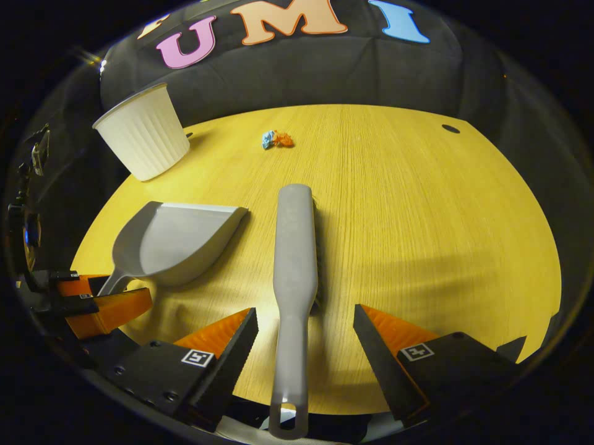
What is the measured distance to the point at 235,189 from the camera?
1.053 ft

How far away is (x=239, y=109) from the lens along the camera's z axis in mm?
652

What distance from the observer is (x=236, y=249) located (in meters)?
0.240

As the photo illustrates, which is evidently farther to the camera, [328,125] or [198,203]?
[328,125]

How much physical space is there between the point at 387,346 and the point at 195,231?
28.6 centimetres

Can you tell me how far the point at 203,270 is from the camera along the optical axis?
0.719ft

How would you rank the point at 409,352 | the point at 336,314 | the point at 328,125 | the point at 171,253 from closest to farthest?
1. the point at 409,352
2. the point at 336,314
3. the point at 171,253
4. the point at 328,125

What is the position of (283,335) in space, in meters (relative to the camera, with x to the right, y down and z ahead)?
(-0.010, 0.090, 0.119)

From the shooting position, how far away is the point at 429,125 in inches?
16.54

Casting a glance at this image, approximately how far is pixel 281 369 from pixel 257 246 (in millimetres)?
165

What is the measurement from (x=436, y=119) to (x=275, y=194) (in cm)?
63.3

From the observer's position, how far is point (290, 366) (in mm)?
99

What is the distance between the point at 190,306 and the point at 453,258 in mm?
324

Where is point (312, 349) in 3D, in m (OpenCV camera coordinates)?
(0.014, 0.135, 0.150)

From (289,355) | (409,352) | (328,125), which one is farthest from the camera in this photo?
(328,125)

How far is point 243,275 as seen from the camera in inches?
8.40

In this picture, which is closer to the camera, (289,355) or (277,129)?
(289,355)

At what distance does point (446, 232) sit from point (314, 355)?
0.227 meters

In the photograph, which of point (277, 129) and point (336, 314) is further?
point (277, 129)

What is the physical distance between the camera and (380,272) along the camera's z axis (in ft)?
0.626

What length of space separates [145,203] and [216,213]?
0.241 m

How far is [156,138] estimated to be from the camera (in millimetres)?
369

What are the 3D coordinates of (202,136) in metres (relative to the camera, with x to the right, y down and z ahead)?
(-0.319, -0.326, 0.555)
